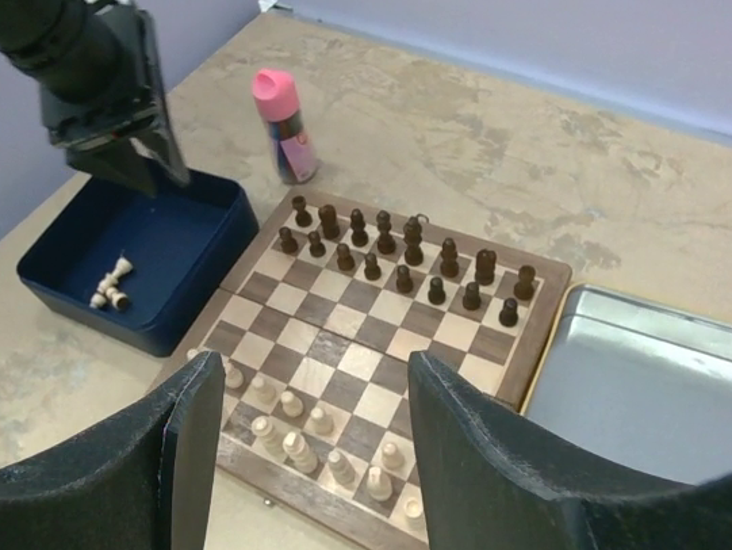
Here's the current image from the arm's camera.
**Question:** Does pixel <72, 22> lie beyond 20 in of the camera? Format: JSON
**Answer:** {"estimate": false}

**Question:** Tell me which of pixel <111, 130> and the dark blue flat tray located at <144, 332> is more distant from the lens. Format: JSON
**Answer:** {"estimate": "dark blue flat tray located at <144, 332>"}

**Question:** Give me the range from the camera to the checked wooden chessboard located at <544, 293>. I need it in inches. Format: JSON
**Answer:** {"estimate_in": 20.1}

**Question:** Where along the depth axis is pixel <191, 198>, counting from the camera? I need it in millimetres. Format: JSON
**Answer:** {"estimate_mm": 651}

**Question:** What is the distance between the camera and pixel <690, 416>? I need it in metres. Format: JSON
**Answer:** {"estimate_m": 0.463}

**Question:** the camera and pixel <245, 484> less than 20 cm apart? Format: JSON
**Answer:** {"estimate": false}

